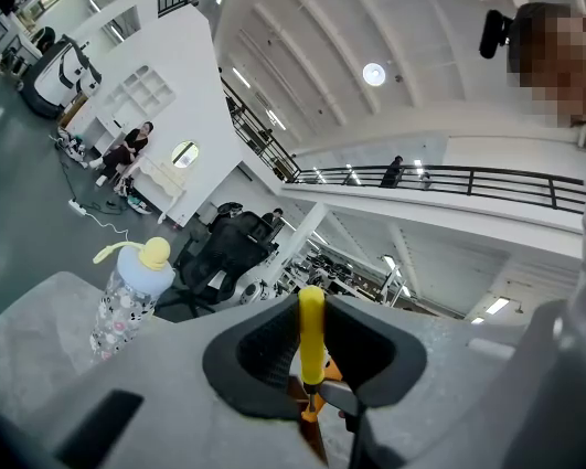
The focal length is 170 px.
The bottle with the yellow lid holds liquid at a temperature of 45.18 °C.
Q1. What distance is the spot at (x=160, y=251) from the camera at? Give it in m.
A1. 0.20m

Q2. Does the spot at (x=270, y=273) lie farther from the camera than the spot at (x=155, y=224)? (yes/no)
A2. Yes

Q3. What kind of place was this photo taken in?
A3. A large indoor workspace with a balcony

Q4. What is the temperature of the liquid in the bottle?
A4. The liquid in the bottle is at 45.18 °C.

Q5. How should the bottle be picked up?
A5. Grip it gently around the middle of its body and keep it upright in case there is liquid inside.

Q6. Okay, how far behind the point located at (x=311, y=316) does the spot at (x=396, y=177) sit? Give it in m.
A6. 2.79m

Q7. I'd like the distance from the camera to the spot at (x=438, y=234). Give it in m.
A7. 1.78m

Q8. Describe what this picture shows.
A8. A tilted wide-angle view shows dark gripper jaws around a yellow, rod-like object above a grey table with a patterned bottle, in a large room with office chairs, a seated person and a railed upper level.

